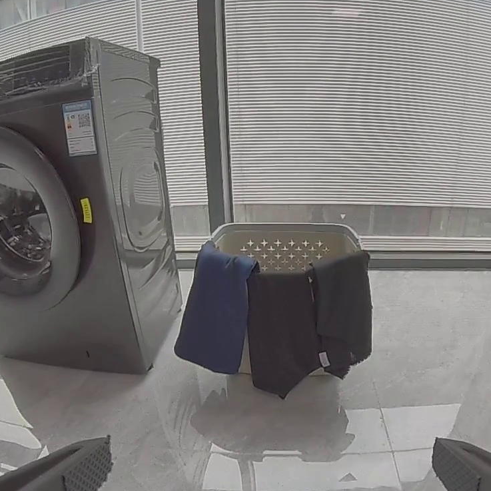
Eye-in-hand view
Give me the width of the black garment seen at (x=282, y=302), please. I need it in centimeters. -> 15.4
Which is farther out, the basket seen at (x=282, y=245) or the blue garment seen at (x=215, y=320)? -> basket
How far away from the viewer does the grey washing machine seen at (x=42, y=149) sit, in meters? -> 0.645
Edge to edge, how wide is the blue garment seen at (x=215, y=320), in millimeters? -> 146
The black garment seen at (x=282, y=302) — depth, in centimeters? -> 76.9
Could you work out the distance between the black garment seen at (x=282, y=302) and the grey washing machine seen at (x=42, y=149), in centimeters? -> 62.4
